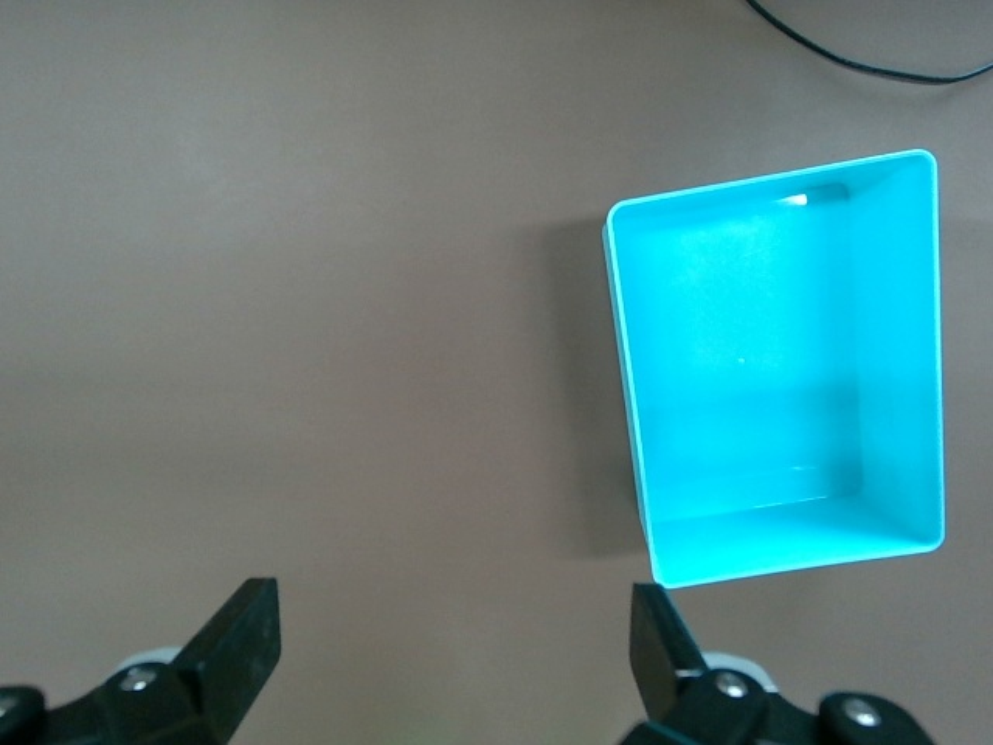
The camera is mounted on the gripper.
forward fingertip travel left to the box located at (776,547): 34.5 centimetres
